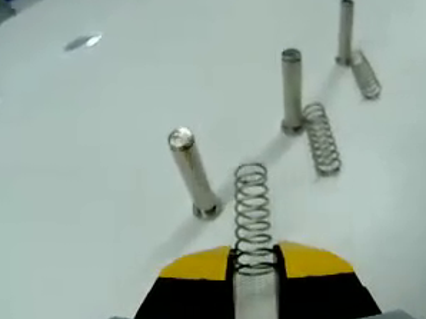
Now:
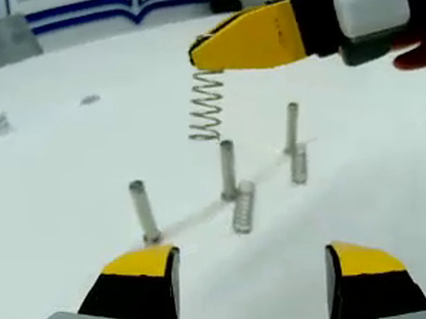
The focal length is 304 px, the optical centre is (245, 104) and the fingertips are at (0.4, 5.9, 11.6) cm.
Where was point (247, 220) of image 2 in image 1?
[333, 156]
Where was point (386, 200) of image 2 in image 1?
out of view
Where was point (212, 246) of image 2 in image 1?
[297, 200]
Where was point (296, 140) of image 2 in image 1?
[351, 46]
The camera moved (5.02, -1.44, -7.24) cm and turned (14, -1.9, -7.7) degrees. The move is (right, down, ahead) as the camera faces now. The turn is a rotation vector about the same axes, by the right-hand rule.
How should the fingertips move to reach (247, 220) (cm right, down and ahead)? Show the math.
In image 1: (333, 156)
Lens distortion: small
Without the rotation = (333, 156) rotated by (-14, 1.9, 7.7) degrees = (338, 252)
Disparity in x = 338 - 247 = 91 px
Pixels from centre = 338 - 245 = 93 px
Depth = (focal length * move right - pixels from centre * move ahead) / disparity = (304 * 5.02 - 93 * (-7.24)) / 91 = (1526.08 - (-673.32)) / 91 = 2199.4 / 91 = 24.2 cm
Right of the camera ≈ 0.2 cm
Down from the camera ≈ 9.7 cm
Offset = (right, down, depth) - fingertips = (0.2, 9.7, 24.2) - (0.4, 5.9, 11.6) = (-0.2, 3.8, 12.6) cm
Between the fingers? no
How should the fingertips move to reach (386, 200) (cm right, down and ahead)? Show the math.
In image 1: out of view, so can't triangulate
Depth by eye ≈ 25.3 cm
Right of the camera ≈ 13.2 cm
Down from the camera ≈ 9.0 cm
Offset = (right, down, depth) - fingertips = (13.2, 9.0, 25.3) - (0.4, 5.9, 11.6) = (12.8, 3.1, 13.7) cm
Between the fingers? no
